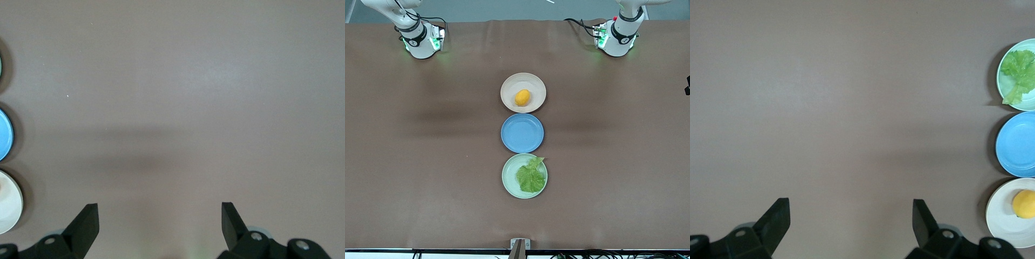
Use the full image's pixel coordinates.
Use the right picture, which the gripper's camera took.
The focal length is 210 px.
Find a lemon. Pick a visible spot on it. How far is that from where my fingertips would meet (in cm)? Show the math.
Where the fingertips would meet: pixel (851, 210), depth ~ 16.4 cm
Lemon: pixel (1024, 204), depth ~ 61.0 cm
Ahead = object depth - fingertip depth = 61.0 - 16.4 = 44.6 cm
Right of the fingertips ~ 48.4 cm
Down from the fingertips ~ 15.1 cm
Distance = sqrt(ahead**2 + right**2 + down**2) = sqrt(44.6**2 + 48.4**2 + 15.1**2) = 67.5 cm
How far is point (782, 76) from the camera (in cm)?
59.7
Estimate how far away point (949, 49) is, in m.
0.59
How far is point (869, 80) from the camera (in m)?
0.60
